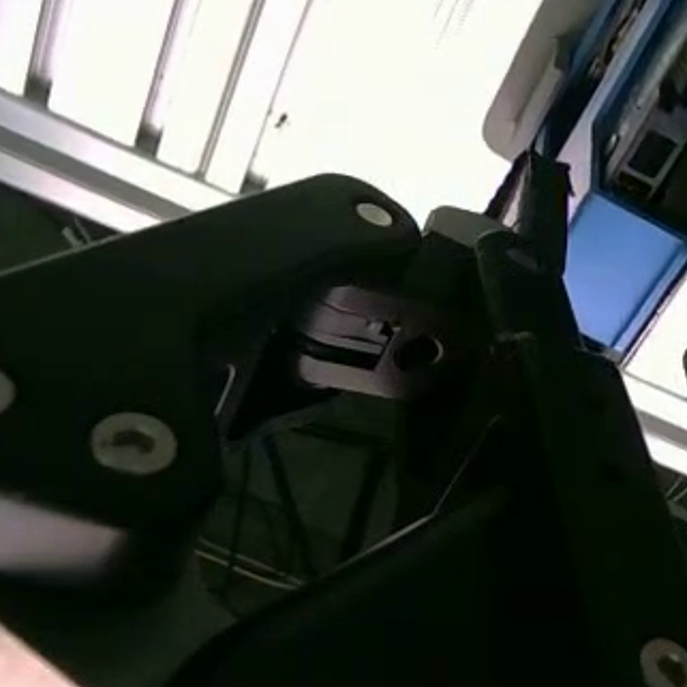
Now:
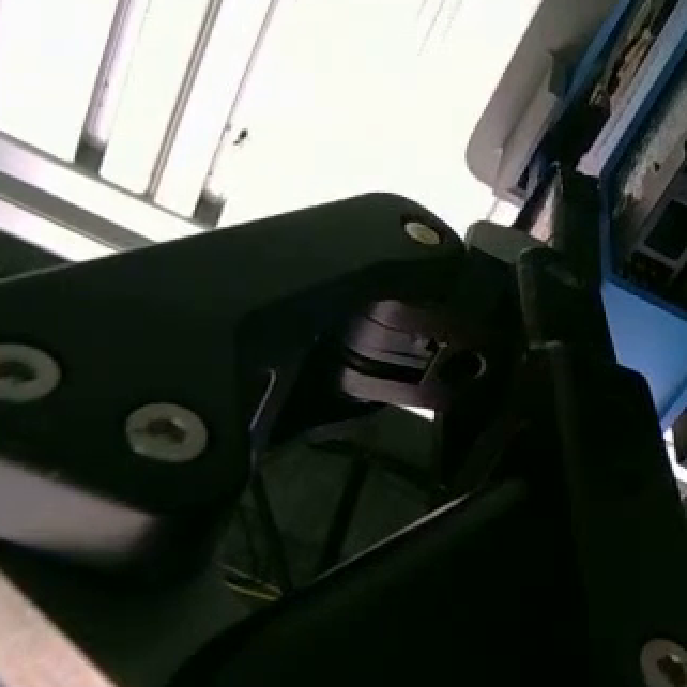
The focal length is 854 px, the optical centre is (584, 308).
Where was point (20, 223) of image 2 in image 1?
[87, 203]
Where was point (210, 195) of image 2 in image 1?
[254, 175]
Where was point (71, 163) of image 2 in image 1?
[132, 148]
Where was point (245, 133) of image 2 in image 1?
[284, 117]
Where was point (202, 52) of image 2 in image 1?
[247, 45]
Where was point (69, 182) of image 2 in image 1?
[130, 165]
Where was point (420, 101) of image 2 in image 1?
[440, 84]
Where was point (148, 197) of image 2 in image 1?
[200, 177]
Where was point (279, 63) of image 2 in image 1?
[315, 53]
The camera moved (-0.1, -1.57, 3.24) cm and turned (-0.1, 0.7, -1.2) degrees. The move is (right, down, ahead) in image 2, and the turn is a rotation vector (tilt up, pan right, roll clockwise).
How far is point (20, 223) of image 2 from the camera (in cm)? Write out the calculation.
Match in image 1: (87, 203)
Lens distortion: too large to triangulate
Depth: about 28.4 cm
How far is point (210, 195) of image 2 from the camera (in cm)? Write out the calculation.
Match in image 1: (254, 175)
Lens distortion: small
Corrected for the turn = (254, 175) rotated by (0.1, -0.7, 1.2) degrees = (245, 166)
Shift in x = 245 - 210 = 35 px
Pixels from centre = 245 - 584 = -339 px
Depth = (focal length * move right - pixels from centre * move ahead) / shift = (854 * (-0.1) - (-339) * 3.24) / 35 = (-85.4 - (-1098.36)) / 35 = 1012.96 / 35 = 28.9 cm
